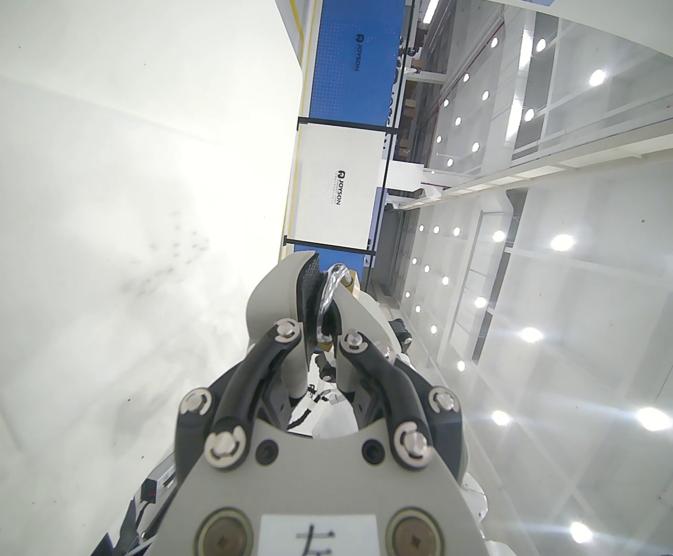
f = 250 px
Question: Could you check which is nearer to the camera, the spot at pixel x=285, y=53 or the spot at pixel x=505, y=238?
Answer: The spot at pixel x=285, y=53

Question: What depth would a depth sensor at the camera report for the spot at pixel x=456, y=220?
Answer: 9.18m

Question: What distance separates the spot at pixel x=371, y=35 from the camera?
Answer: 2.70m

